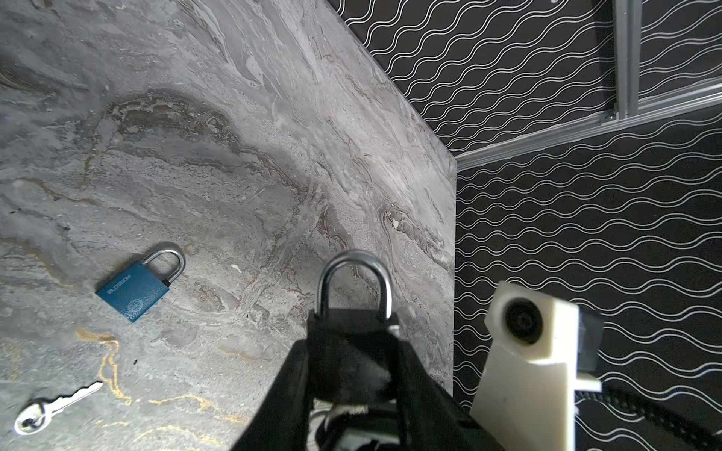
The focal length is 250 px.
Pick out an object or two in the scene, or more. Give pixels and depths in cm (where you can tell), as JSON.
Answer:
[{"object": "silver shackle", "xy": [354, 273]}, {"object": "black padlock", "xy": [352, 324], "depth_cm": 8.5}]

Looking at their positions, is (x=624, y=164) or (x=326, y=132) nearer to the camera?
(x=326, y=132)

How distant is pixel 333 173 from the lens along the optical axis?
42.3cm

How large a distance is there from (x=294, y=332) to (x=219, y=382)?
0.310 feet

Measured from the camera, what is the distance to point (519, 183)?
28.55 inches

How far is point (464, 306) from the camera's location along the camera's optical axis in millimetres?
708

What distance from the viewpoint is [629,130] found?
1.954 feet

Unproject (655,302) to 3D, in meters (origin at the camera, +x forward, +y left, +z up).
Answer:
(0.468, -0.557, -0.160)

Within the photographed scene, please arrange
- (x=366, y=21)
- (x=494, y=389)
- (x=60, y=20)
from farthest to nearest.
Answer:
(x=366, y=21)
(x=60, y=20)
(x=494, y=389)

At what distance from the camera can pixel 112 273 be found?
8.60 inches

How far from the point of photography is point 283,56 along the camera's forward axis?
379 millimetres

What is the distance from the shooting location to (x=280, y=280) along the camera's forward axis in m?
0.329

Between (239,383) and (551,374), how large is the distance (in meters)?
0.292

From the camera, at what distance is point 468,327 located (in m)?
0.680

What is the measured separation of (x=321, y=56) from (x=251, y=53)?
13.6 centimetres

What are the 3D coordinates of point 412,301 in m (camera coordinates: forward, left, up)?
(0.538, -0.123, -0.180)

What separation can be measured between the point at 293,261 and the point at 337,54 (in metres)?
0.363

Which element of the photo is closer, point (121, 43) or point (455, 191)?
point (121, 43)
